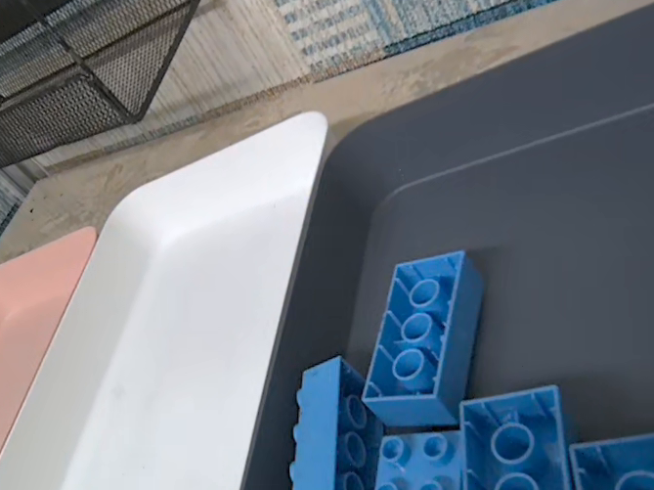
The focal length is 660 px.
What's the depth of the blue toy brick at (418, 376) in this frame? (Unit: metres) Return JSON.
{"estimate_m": 0.246}
